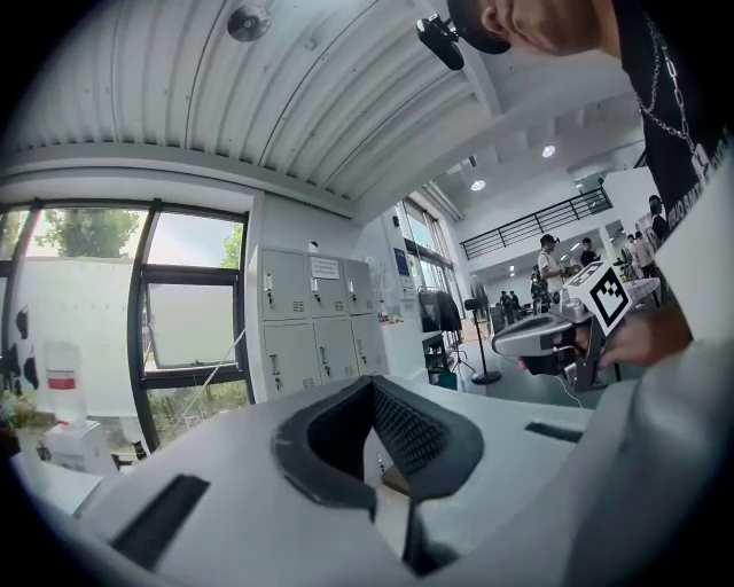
Please report the distance between the lens and the surface at (239, 333). (in metres) Number only.
Answer:
1.25
Looking at this photo, what's the depth of the lockers at (320, 331), in metres? Number only.
Answer:
1.05
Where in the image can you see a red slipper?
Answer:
not visible
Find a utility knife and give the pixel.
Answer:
no utility knife in view
